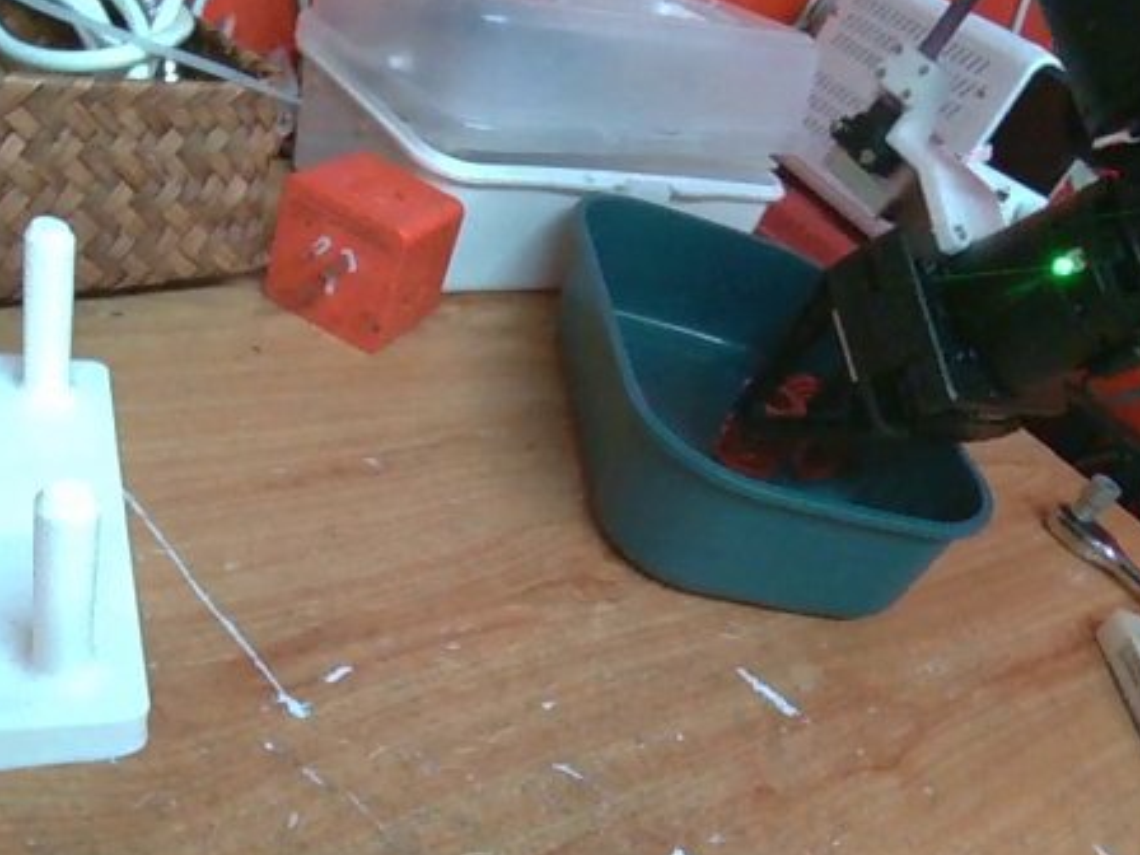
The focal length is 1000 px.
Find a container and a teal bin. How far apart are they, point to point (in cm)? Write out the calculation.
Container: at (530, 57), depth ~ 44.3 cm
Teal bin: at (678, 298), depth ~ 54.8 cm
Offset across the image ~ 11.1 cm
Depth offset = 54.8 - 44.3 = 10.5 cm
Straight-line distance = sqrt(offset across the image**2 + depth offset**2) = sqrt(11.1**2 + 10.5**2) = 15.3 cm
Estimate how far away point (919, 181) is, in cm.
35.9
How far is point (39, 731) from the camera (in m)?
0.242
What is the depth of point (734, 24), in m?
0.527
